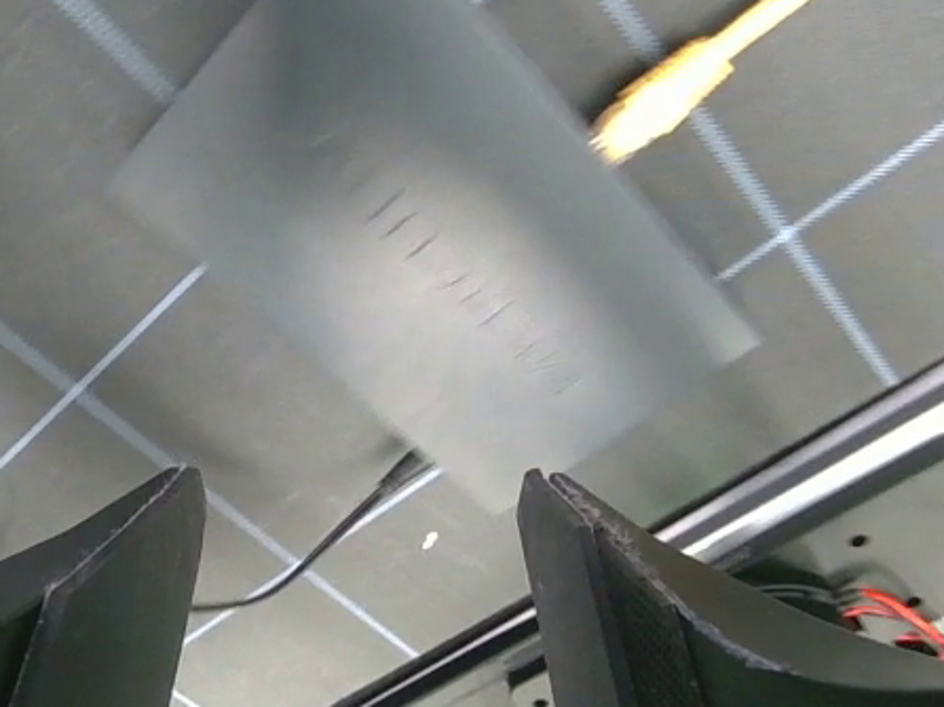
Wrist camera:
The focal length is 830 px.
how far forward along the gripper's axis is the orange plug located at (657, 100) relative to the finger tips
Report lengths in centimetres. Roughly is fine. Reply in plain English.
The fingertips would come level with the orange plug located at (657, 100) after a forward move of 11 cm.
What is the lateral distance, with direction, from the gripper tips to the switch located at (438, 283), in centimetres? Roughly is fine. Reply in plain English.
The horizontal offset in the image from the tool tip to the switch located at (438, 283) is 2 cm right.
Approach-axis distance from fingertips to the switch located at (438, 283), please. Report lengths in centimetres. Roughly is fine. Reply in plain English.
The approach-axis offset between the TCP and the switch located at (438, 283) is 9 cm.
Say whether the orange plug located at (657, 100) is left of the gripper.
No
